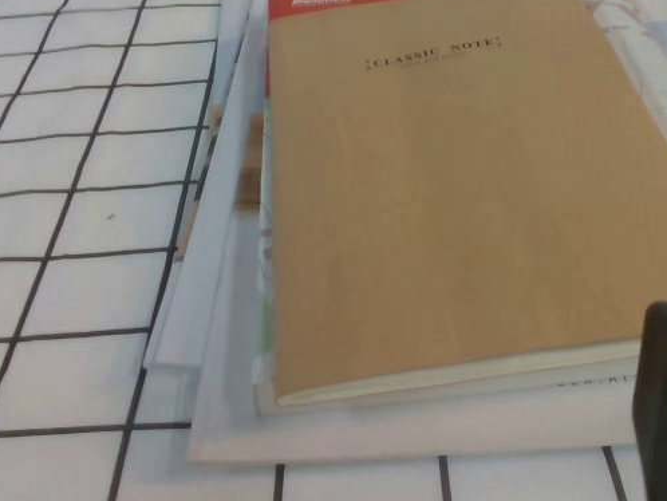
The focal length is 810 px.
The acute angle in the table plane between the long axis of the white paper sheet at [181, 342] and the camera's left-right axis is 85 degrees.
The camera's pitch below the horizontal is 45 degrees.
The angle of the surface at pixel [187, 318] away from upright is 87 degrees.
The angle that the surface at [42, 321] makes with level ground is 0 degrees.
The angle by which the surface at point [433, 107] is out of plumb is 88 degrees.
